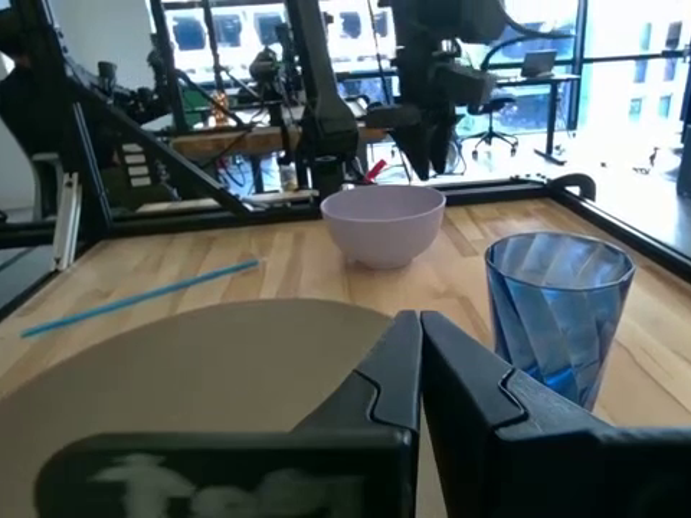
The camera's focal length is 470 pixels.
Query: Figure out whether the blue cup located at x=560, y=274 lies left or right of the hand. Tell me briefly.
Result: Right, that's it.
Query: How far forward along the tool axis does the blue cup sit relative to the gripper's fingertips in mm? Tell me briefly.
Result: Approx. 195 millimeters.
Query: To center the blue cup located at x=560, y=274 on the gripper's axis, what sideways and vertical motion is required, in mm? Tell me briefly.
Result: Move the gripper 108 millimeters right and 66 millimeters down.
